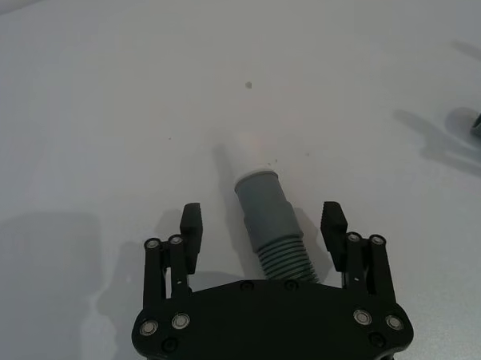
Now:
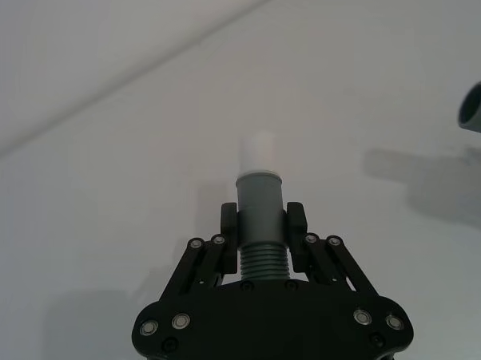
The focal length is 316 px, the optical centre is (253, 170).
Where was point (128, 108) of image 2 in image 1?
[120, 0]
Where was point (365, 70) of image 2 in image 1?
[411, 8]
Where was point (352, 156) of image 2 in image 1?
[383, 102]
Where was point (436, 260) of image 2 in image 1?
[461, 234]
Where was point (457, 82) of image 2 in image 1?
out of view
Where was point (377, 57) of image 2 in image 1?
out of view
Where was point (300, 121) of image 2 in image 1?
[328, 51]
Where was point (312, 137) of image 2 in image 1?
[340, 72]
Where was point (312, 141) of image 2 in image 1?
[339, 77]
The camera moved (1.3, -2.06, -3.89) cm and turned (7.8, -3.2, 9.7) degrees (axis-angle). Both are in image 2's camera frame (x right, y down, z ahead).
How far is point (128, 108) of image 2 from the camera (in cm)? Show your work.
In image 1: (120, 0)
Lens distortion: small
With the camera's turn undone = (120, 0) rotated by (-7.8, 3.2, -9.7) degrees = (126, 76)
Parallax in y = 76 - 108 = -32 px
Pixels from centre = 76 - 170 = -94 px
Depth = (focal length * move down - pixels from centre * move ahead) / parallax = (316 * (-2.06) - (-94) * (-3.89)) / (-32) = (-650.96 - 365.66) / (-32) = -1016.62 / (-32) = 31.8 cm
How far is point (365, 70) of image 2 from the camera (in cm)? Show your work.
In image 1: (411, 8)
Lens distortion: small
With the camera's turn undone = (411, 8) rotated by (-7.8, 3.2, -9.7) degrees = (397, 31)
Parallax in y = 31 - 70 = -39 px
Pixels from centre = 31 - 170 = -139 px
Depth = (focal length * move down - pixels from centre * move ahead) / parallax = (316 * (-2.06) - (-139) * (-3.89)) / (-39) = (-650.96 - 540.71) / (-39) = -1191.67 / (-39) = 30.6 cm
